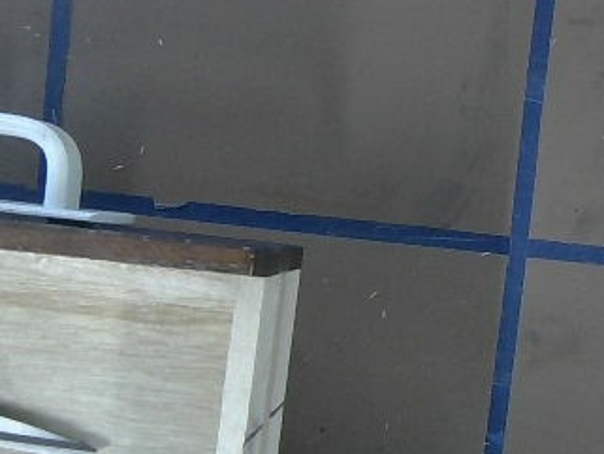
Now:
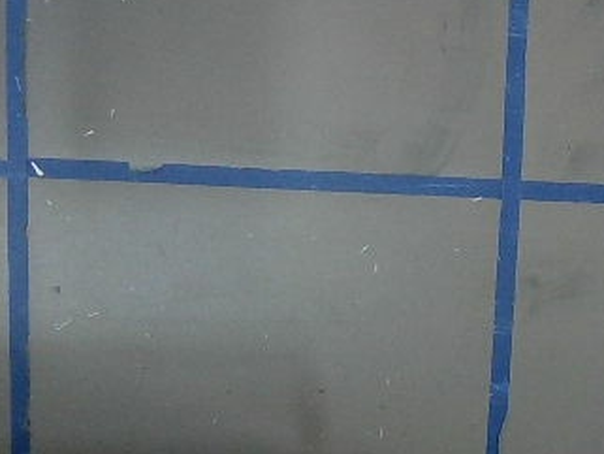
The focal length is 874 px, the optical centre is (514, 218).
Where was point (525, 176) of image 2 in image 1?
[533, 234]
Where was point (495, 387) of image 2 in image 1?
[491, 437]
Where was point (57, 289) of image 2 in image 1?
hidden
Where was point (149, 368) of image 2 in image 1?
hidden
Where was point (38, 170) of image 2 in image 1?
hidden
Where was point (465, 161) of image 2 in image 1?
[476, 216]
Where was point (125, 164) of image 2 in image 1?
[150, 200]
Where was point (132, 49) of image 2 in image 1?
[166, 91]
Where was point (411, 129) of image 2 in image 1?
[426, 183]
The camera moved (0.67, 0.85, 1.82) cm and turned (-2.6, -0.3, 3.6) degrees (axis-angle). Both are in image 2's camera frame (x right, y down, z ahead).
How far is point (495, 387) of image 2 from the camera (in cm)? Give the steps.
Same point in image 1: (491, 437)
Lens distortion: small
With the camera's turn undone = (491, 437) rotated by (2.6, 0.3, -3.6) degrees = (508, 396)
Parallax in x = 508 − 495 = 13 px
Pixels from centre = 508 − 514 = -6 px
Depth = (focal length × move right − pixels from centre × move ahead) / parallax = (874 × 0.67 − (-6) × 1.82) / 13 = (585.58 − (-10.92)) / 13 = 596.5 / 13 = 45.9 cm
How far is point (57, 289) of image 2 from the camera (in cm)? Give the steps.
Same point in image 1: hidden, so can't triangulate
Depth ≈ 43.9 cm
